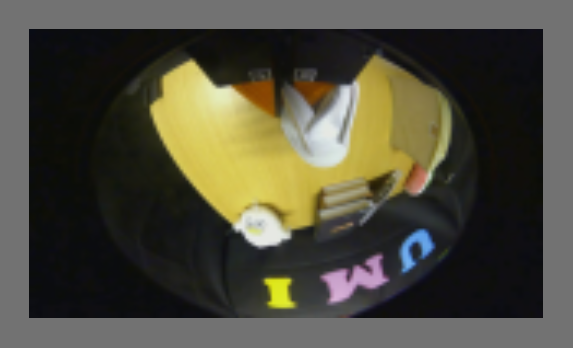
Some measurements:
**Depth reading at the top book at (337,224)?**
35.6 cm

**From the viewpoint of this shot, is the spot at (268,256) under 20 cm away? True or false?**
False

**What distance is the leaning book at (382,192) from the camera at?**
34.3 cm

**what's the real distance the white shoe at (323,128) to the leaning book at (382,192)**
39.4 cm

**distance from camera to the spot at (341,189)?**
38.4 cm

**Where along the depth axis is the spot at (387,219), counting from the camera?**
52.5 cm

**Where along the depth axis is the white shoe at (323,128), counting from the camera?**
12.0 cm

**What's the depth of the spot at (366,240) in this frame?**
49.2 cm

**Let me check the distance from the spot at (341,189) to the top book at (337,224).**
13.4 cm

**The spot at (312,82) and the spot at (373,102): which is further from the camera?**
The spot at (373,102)

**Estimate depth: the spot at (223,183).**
33.3 cm

